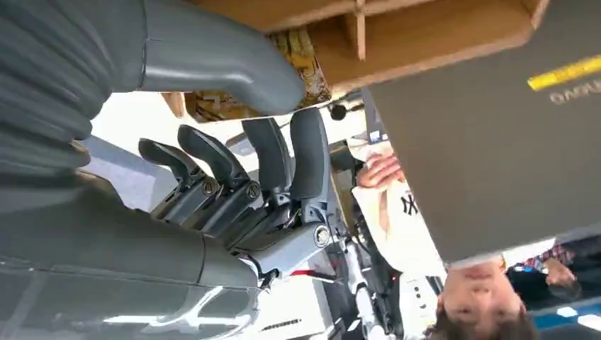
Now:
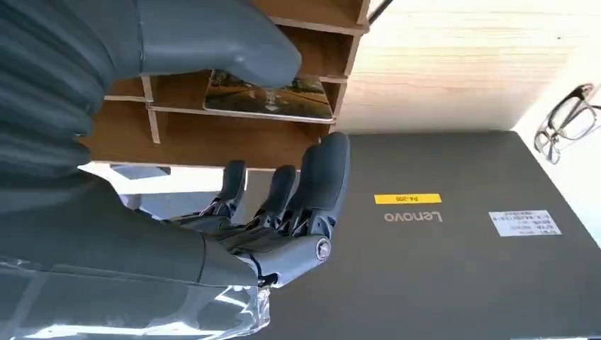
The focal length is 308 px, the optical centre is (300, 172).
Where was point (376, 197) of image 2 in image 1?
[531, 81]
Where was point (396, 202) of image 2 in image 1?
[556, 81]
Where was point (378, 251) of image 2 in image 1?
[560, 135]
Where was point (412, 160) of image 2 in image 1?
[554, 32]
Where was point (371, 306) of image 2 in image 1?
[580, 189]
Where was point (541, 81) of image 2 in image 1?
out of view
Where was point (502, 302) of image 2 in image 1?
out of view
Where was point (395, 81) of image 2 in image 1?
out of view
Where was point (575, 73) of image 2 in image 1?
out of view
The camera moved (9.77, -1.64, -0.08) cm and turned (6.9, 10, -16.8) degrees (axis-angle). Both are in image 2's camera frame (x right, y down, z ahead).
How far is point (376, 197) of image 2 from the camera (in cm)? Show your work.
Same point in image 1: (531, 81)
Lens distortion: small
Corrected for the turn = (531, 81) rotated by (-6.9, -10, 16.8) degrees = (463, 181)
Parallax in x = 463 - 376 = 87 px
Pixels from centre = 463 - 300 = 163 px
Depth = (focal length * move right - pixels from centre * move ahead) / parallax = (308 * 9.77 - 163 * (-0.08)) / 87 = (3009.16 - (-13.04)) / 87 = 3022.2 / 87 = 34.7 cm
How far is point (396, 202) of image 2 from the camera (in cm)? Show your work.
Same point in image 1: (556, 81)
Lens distortion: small
Corrected for the turn = (556, 81) rotated by (-6.9, -10, 16.8) degrees = (482, 188)
Parallax in x = 482 - 396 = 86 px
Pixels from centre = 482 - 300 = 182 px
Depth = (focal length * move right - pixels from centre * move ahead) / parallax = (308 * 9.77 - 182 * (-0.08)) / 86 = (3009.16 - (-14.56)) / 86 = 3023.72 / 86 = 35.2 cm
